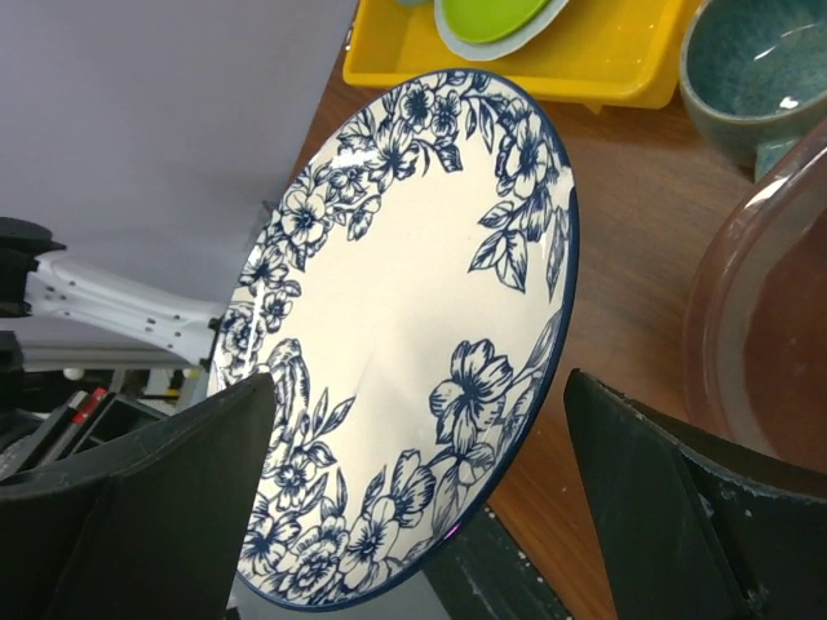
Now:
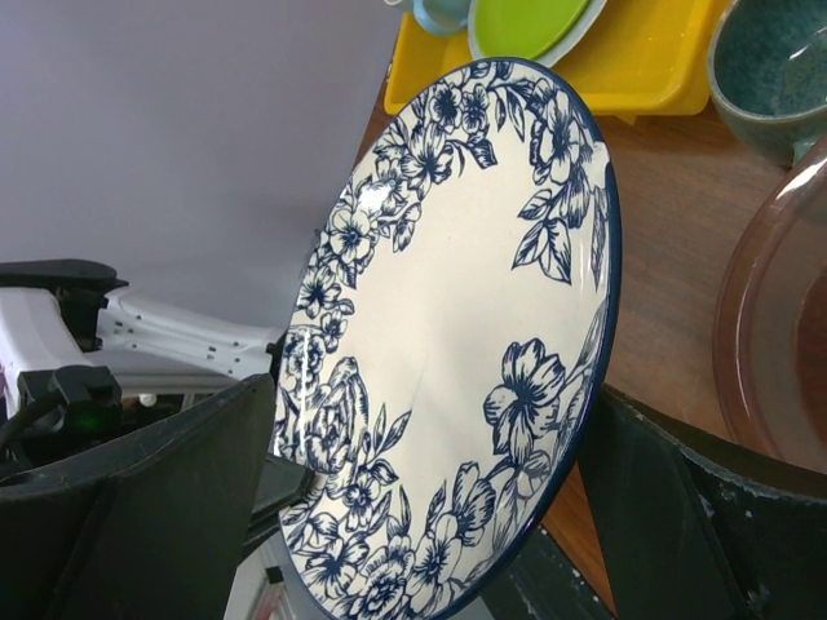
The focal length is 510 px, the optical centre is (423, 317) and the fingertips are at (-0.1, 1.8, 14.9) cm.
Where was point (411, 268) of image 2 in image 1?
[365, 258]
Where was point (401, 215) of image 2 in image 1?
[359, 204]
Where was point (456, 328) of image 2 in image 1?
[407, 322]
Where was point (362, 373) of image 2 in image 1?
[305, 356]
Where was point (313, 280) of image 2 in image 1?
[259, 258]
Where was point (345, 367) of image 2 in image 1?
[287, 348]
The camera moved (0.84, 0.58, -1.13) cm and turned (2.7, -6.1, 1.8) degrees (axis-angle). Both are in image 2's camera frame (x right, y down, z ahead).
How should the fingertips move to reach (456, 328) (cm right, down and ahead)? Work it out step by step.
In image 1: (407, 322)
Lens distortion: small
With the camera's turn undone = (407, 322) rotated by (-2.7, 6.1, -1.8) degrees = (462, 346)
Shift in y = 346 - 328 = 18 px
Pixels from centre = 346 - 317 = 29 px
Depth = (focal length × move down - pixels from centre × move ahead) / shift = (510 × 0.58 - 29 × (-1.13)) / 18 = (295.8 - (-32.77)) / 18 = 328.57 / 18 = 18.3 cm
Right of the camera = (x - centre x) × depth / focal length = (456 - 423) × 18.3 / 510 = 1.2 cm
Down from the camera = (y - centre y) × depth / focal length = (328 - 317) × 18.3 / 510 = 0.4 cm
Offset = (right, down, depth) - fingertips = (1.2, 0.4, 18.3) - (-0.1, 1.8, 14.9) = (1.3, -1.4, 3.4) cm
Would the fingertips close on that exact spot? no
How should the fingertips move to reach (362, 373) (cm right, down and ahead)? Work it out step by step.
In image 1: (305, 356)
Lens distortion: small
With the camera's turn undone = (305, 356) rotated by (-2.7, 6.1, -1.8) degrees = (362, 382)
Shift in y = 382 - 373 = 9 px, too small to triangulate
Estimated depth ≈ 23.6 cm
Right of the camera = (x - centre x) × depth / focal length = (362 - 423) × 23.6 / 510 = -2.8 cm
Down from the camera = (y - centre y) × depth / focal length = (373 - 317) × 23.6 / 510 = 2.6 cm
Offset = (right, down, depth) - fingertips = (-2.8, 2.6, 23.6) - (-0.1, 1.8, 14.9) = (-2.7, 0.8, 8.7) cm
Would the fingertips close on that exact spot? no
